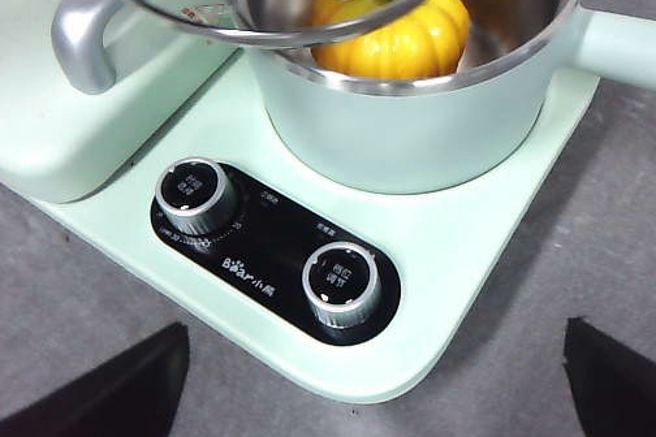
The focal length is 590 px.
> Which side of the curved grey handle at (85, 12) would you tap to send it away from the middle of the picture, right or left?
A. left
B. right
B
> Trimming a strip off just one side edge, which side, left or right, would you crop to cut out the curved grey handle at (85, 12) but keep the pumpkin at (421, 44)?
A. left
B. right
A
